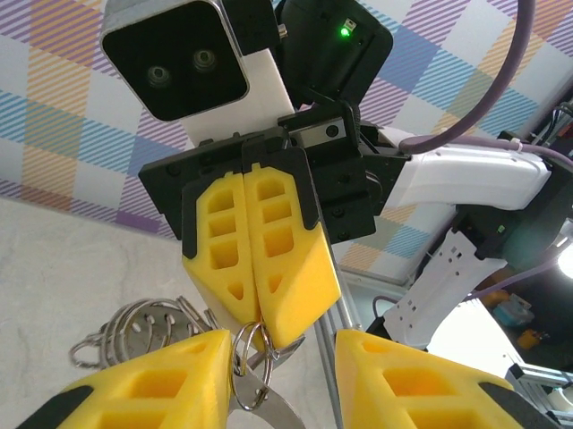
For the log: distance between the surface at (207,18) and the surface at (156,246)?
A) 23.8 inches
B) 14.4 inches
A

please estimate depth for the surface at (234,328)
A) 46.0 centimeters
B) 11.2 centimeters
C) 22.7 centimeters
B

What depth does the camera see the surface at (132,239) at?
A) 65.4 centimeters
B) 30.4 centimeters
A

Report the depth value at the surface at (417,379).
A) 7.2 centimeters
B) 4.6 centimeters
A

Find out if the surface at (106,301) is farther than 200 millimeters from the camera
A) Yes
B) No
A

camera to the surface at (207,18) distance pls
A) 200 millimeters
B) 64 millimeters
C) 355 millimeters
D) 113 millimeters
D

